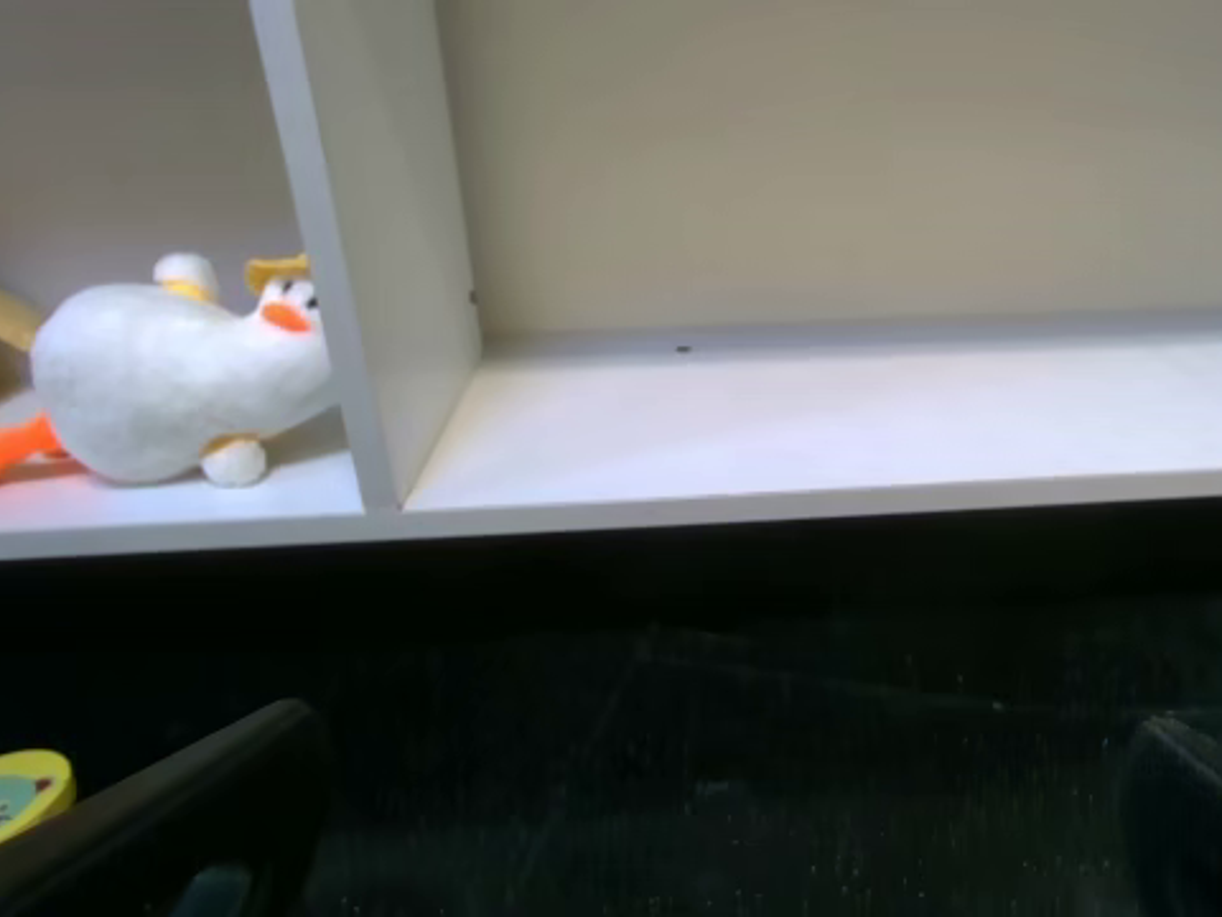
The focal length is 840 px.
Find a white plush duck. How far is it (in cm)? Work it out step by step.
Pixel: (176, 380)
Edge pixels: (116, 286), (124, 479)
Span in the image = sqrt((124 - 116)**2 + (479 - 286)**2) = 193 px
Actual span ~ 7.3 cm
Depth = focal length * actual span / span in the image = 840 * 7.3 / 193 = 31.8 cm
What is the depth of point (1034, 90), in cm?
44.2
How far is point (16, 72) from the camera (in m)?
0.392
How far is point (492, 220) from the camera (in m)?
0.445
